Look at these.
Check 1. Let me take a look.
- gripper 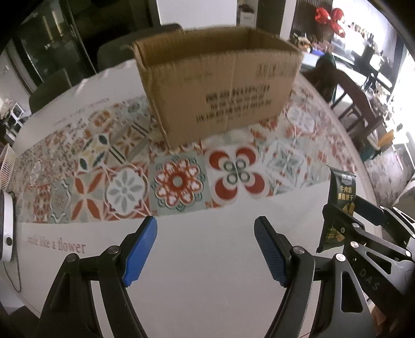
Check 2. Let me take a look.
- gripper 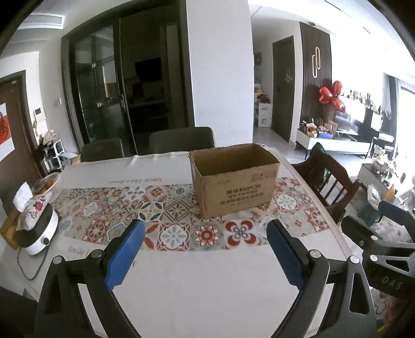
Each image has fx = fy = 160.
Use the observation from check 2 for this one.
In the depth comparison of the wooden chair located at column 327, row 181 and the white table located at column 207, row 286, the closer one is the white table.
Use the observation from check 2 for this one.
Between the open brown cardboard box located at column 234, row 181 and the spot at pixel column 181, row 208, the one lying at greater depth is the spot at pixel column 181, row 208.
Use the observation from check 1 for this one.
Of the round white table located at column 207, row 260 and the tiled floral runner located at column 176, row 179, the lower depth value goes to the round white table.
